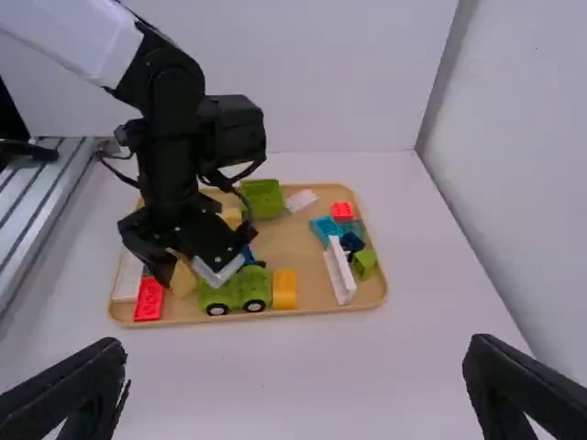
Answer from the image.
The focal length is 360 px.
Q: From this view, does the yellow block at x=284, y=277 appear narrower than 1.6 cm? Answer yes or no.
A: no
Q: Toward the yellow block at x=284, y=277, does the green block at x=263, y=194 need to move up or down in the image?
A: down
